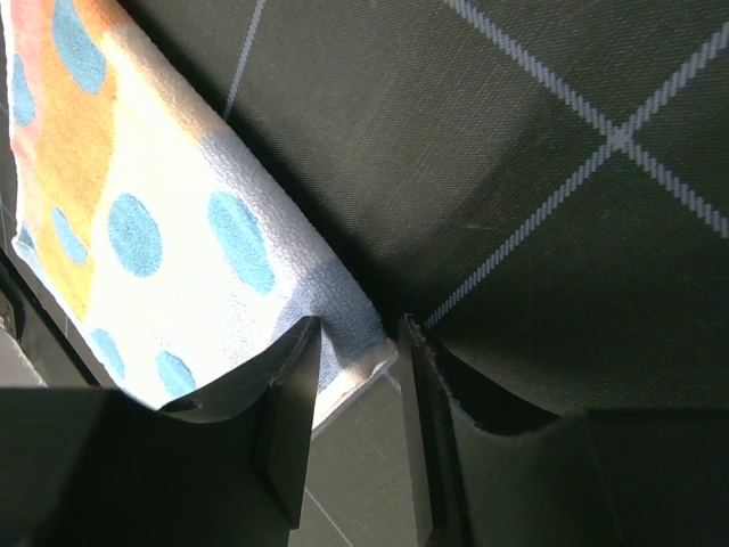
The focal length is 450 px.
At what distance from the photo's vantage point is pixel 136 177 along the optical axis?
207 mm

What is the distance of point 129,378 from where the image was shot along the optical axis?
29.9 cm

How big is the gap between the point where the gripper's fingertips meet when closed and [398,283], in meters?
0.020

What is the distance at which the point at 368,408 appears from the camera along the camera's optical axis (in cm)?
18.0

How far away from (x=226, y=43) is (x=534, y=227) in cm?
12.2

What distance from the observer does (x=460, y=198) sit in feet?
0.405

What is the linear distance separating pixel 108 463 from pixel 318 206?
0.129 m

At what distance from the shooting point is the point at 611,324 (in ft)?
0.365

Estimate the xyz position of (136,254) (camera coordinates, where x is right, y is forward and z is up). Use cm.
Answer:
(-12.0, 23.1, 0.9)

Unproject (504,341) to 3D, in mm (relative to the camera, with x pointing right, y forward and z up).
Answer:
(41, 131, -20)

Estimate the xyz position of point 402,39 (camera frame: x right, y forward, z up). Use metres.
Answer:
(0.010, 0.117, 0.062)

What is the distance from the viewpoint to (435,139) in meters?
0.122

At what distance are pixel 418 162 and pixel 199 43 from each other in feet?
0.326

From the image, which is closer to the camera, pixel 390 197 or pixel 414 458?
pixel 414 458

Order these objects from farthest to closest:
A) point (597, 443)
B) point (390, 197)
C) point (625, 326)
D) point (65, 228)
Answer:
point (65, 228) > point (390, 197) > point (625, 326) > point (597, 443)

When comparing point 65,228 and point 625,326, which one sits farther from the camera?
point 65,228

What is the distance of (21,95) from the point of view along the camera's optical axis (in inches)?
9.88

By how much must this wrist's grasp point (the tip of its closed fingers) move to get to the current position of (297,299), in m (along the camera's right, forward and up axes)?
(-0.021, 0.007, 0.009)

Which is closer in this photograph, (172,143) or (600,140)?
(600,140)

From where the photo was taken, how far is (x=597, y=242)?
106mm

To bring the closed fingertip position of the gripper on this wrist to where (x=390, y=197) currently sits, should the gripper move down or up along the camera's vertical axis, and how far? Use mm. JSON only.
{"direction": "up", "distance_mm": 41}

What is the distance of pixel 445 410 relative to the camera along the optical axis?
0.077m

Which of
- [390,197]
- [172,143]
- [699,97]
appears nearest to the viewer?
[699,97]

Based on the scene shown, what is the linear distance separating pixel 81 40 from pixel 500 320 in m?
0.205

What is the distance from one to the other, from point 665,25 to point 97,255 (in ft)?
0.926

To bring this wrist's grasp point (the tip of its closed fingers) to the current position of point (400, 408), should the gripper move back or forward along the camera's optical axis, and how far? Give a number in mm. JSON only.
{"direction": "forward", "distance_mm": 19}

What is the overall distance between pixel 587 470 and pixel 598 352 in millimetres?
96
